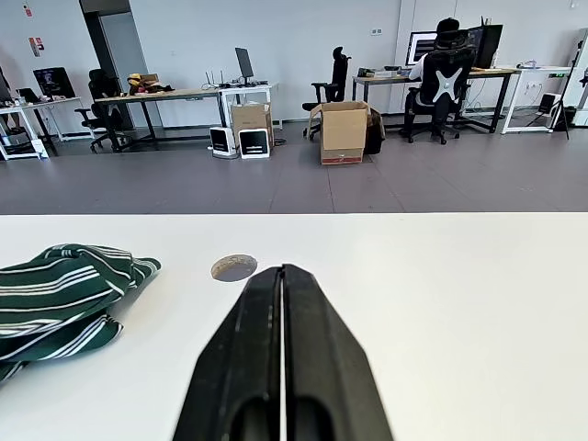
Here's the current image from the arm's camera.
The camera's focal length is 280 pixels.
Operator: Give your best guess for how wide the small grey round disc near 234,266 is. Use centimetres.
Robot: roughly 6.1 cm
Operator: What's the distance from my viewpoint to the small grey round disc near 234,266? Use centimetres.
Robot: roughly 36.8 cm
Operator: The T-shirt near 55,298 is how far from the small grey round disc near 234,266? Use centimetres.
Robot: roughly 18.5 cm
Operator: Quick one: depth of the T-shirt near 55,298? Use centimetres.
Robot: roughly 27.7 cm
